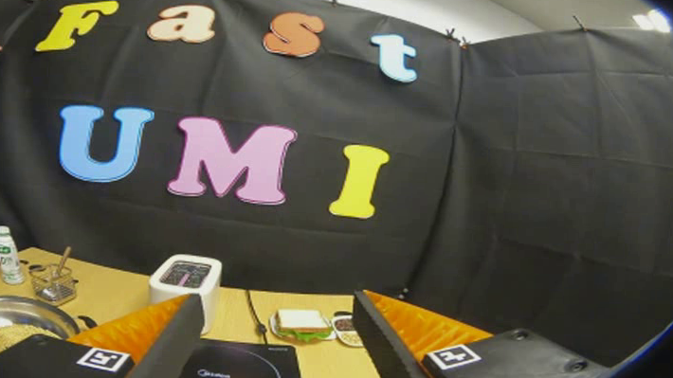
| point <360, 286> camera range (cm) | 94.2 |
| point <184, 153> distance from lens (cm) | 71.5 |
| point <384, 166> camera depth (cm) | 90.5 |
| point <452, 202> depth from viewpoint (cm) | 95.1 |
